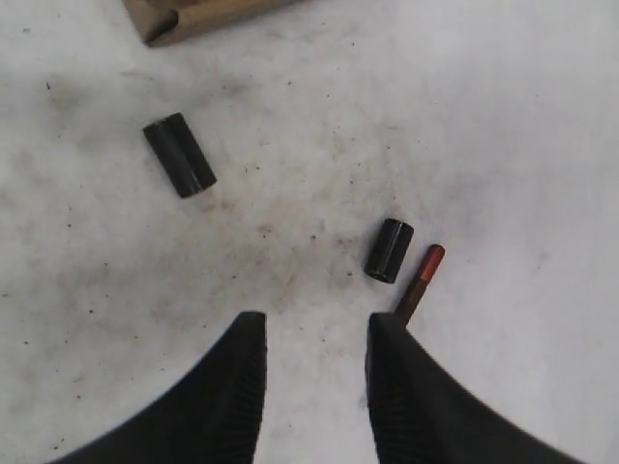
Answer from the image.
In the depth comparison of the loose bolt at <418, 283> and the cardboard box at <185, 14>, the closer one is the cardboard box.
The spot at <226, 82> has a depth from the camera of 231 mm.
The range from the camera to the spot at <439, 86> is 307 mm.
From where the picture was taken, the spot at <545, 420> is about 355 mm away.
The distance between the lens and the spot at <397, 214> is 285 mm.
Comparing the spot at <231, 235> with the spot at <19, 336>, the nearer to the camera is the spot at <19, 336>.
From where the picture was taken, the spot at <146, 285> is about 208 mm away.
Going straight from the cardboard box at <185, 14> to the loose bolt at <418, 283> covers 189 mm.
